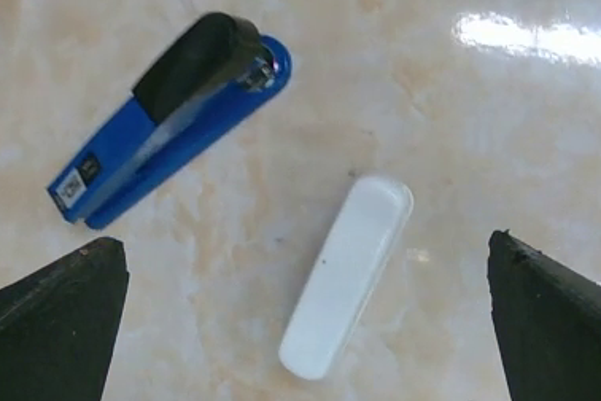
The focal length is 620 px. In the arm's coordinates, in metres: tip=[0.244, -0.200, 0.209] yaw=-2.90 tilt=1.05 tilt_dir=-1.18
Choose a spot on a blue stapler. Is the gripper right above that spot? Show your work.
Blue stapler: pixel (221, 69)
Where the gripper would land: (384, 263)
Gap right in the image ~ -0.071 m
Gap up in the image ~ 0.091 m
Image right, in the arm's axes = (cos(yaw), sin(yaw)) = (cos(-2.90), sin(-2.90)) = (-0.971, -0.239)
Image up, in the arm's axes = (-sin(yaw), cos(yaw)) = (0.239, -0.971)
Move = gap right * image right + gap up * image up = -0.071 * (-0.971, -0.239) + 0.091 * (0.239, -0.971) = (0.091, -0.071) m
Target = tip + move = (0.244, -0.200) + (0.091, -0.071) = (0.335, -0.271) m
Length of the move = sqrt(0.091**2 + (-0.071)**2) = 0.115 m
Lined up (within 0.02 m)? 0.115 >= 0.02, so no
